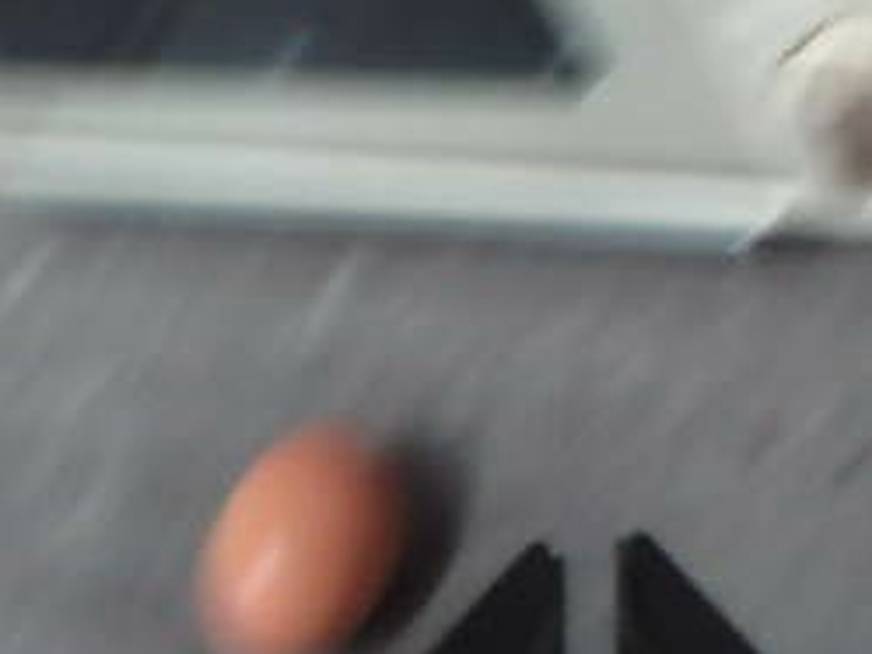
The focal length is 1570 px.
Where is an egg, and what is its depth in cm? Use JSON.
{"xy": [299, 550], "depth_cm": 36.1}
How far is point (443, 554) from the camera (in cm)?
39.3
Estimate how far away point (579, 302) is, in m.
0.428
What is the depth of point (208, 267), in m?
0.490
